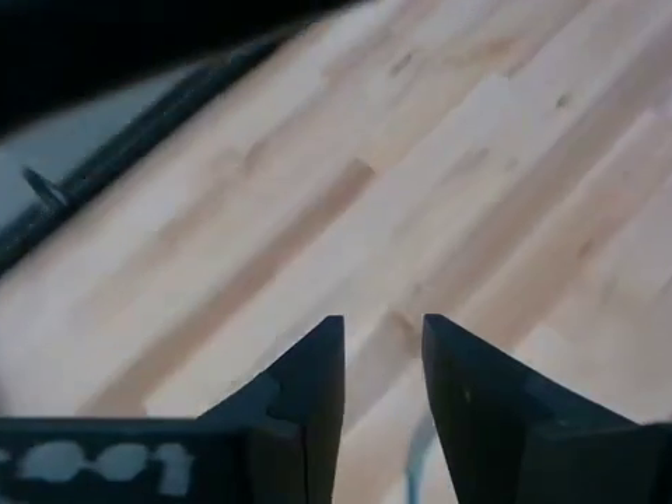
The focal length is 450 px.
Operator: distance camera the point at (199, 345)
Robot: 14.6 inches.
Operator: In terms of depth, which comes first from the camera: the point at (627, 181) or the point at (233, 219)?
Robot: The point at (627, 181).
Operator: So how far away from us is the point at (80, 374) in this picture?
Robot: 15.3 inches.
